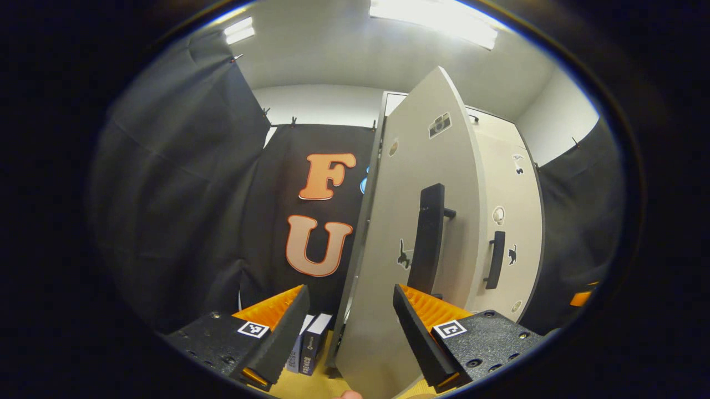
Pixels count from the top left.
The range from the camera to pixel 266,293 is 68.7 centimeters.
The range from the camera to pixel 331,289 is 70.4 centimeters.
The range from the camera to pixel 289,82 is 211.2 centimeters.
The range from the camera to pixel 284,221 is 79.9 centimeters.
The range from the camera to pixel 264,137 is 91.9 centimeters.
The range from the camera to pixel 297,142 is 97.7 centimeters.
From pixel 312,194 to pixel 331,289 it is 51.3 centimeters.
